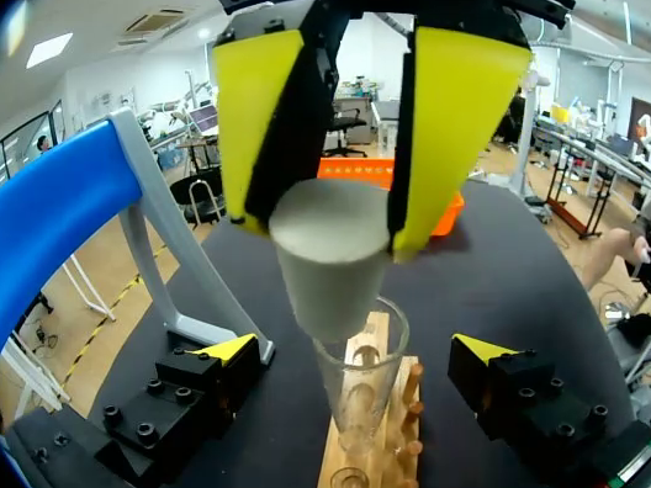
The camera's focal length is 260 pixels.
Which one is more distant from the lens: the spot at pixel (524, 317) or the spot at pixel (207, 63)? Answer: The spot at pixel (207, 63).
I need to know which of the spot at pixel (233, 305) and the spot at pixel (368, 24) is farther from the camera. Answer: The spot at pixel (368, 24).
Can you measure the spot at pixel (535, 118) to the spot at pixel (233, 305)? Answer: 5.24 m.
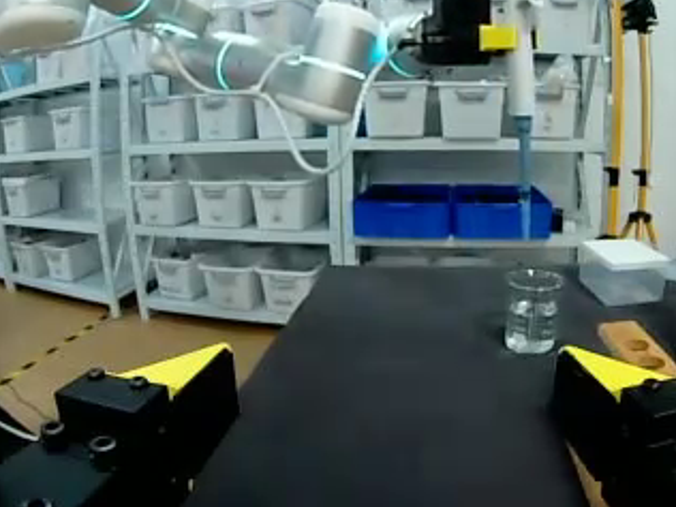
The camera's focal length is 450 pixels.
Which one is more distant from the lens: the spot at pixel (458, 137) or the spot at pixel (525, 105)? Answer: The spot at pixel (458, 137).
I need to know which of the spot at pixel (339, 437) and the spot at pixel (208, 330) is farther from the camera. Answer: The spot at pixel (208, 330).
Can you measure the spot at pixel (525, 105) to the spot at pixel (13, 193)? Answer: 3.21 m.
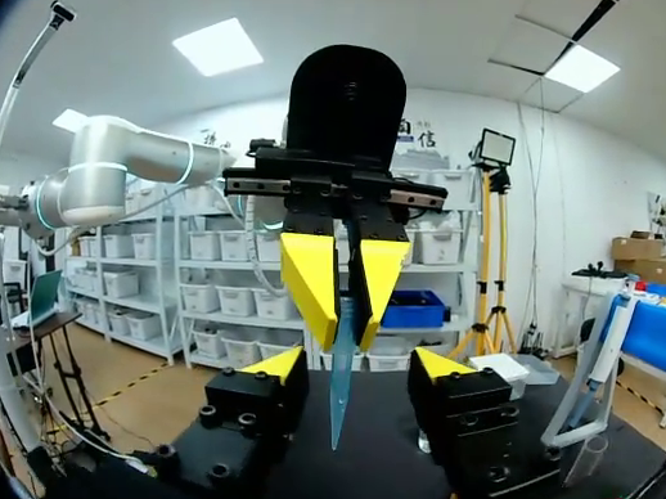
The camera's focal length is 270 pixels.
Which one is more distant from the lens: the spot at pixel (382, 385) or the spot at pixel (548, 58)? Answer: The spot at pixel (548, 58).
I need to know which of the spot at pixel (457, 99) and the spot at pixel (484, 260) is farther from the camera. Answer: The spot at pixel (457, 99).
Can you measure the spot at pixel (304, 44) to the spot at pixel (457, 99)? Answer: 1.53 m.
